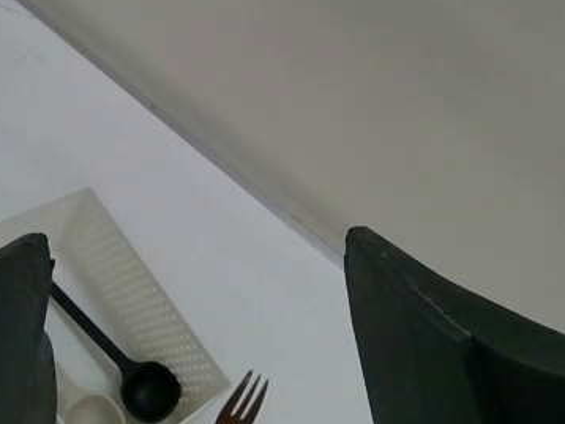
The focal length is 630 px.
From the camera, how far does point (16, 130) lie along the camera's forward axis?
0.618 metres

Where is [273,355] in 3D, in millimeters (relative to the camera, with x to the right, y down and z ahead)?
(-10, 136, 609)

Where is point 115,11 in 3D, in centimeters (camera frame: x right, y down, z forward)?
(-19.3, -23.2, 69.4)

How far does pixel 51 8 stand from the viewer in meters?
0.734

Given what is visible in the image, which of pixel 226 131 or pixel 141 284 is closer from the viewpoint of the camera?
pixel 141 284

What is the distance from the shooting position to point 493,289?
2.172ft

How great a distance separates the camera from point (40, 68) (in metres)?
0.677

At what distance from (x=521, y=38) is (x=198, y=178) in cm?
35.4

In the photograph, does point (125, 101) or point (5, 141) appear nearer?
point (5, 141)

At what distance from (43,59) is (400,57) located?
0.403 meters

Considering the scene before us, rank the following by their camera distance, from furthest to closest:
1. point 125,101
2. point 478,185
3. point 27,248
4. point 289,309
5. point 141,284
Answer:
point 125,101
point 289,309
point 478,185
point 141,284
point 27,248

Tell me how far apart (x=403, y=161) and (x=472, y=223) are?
3.51 inches

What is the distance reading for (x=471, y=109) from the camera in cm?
55.8

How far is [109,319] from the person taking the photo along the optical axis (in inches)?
21.10

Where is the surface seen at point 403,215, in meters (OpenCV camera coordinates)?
(0.123, 0.002, 0.663)

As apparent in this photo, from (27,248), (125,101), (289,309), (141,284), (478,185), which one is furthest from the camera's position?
(125,101)

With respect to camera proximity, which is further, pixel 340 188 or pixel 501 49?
pixel 340 188

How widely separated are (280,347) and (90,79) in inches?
14.52

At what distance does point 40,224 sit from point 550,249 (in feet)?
1.497

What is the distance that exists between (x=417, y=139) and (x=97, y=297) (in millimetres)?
328

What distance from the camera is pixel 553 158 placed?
54.9 cm

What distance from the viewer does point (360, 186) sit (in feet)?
2.195

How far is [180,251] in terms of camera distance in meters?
0.627
